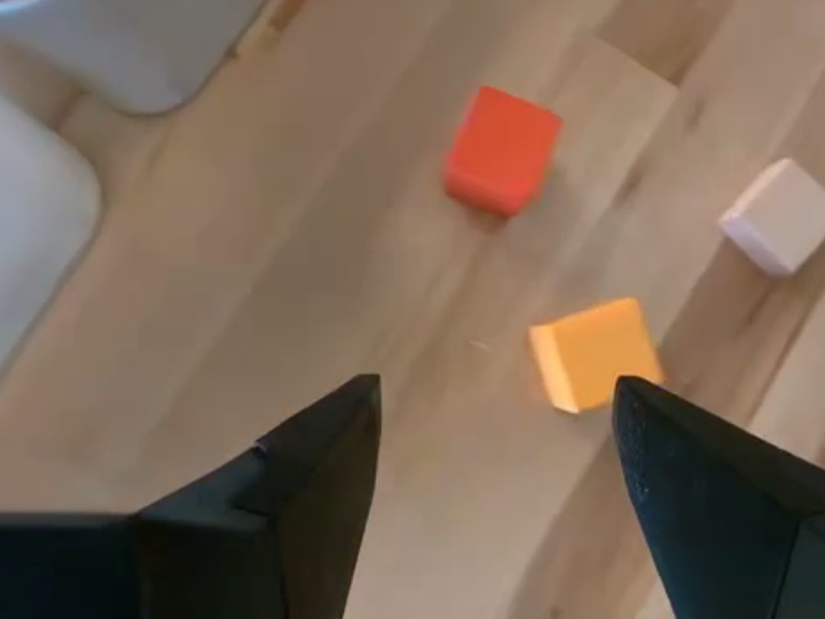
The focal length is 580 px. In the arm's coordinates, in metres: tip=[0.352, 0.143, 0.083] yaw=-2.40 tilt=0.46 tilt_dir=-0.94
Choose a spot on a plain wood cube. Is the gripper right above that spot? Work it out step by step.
Plain wood cube: at (783, 213)
Going straight down, the gripper lands at: (469, 388)
Gap right in the picture ≈ 0.112 m
Gap up in the picture ≈ 0.062 m
Picture right, in the arm's axes = (cos(yaw), sin(yaw)) = (cos(-2.40), sin(-2.40)) = (-0.737, -0.675)
Picture up, in the arm's axes = (-sin(yaw), cos(yaw)) = (0.675, -0.737)
Move = gap right × picture right + gap up × picture up = 0.112 × (-0.737, -0.675) + 0.062 × (0.675, -0.737) = (-0.041, -0.121) m
Target = tip + move = (0.352, 0.143) + (-0.041, -0.121) = (0.311, 0.022) m
Distance to move = √((-0.041)² + (-0.121)²) = 0.128 m
Lined up (within 0.02 m)? 0.128 ≥ 0.02, so no
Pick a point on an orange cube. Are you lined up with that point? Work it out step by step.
Orange cube: at (597, 355)
Going straight down, the gripper lands at: (469, 388)
Gap right in the picture ≈ 0.038 m
Gap up in the picture ≈ 0.011 m
Picture right, in the arm's axes = (cos(yaw), sin(yaw)) = (cos(-2.40), sin(-2.40)) = (-0.737, -0.675)
Picture up, in the arm's axes = (-sin(yaw), cos(yaw)) = (0.675, -0.737)
Move = gap right × picture right + gap up × picture up = 0.038 × (-0.737, -0.675) + 0.011 × (0.675, -0.737) = (-0.021, -0.034) m
Target = tip + move = (0.352, 0.143) + (-0.021, -0.034) = (0.331, 0.109) m
Distance to move = √((-0.021)² + (-0.034)²) = 0.040 m
Lined up (within 0.02 m)? 0.040 ≥ 0.02, so no
